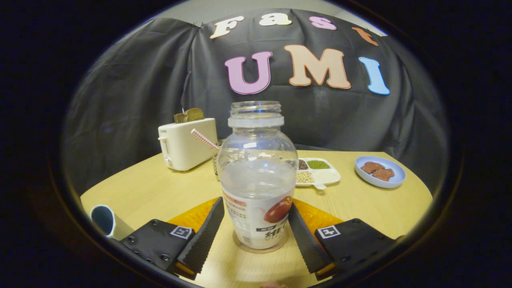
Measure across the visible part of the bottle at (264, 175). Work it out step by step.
Actual size ≈ 5.8 cm
Edges: (217, 175), (296, 175)
Size in the image = 296 − 217 = 79 px
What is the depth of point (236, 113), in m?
0.087
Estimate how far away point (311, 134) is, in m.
0.622
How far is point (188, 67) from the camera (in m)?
0.699
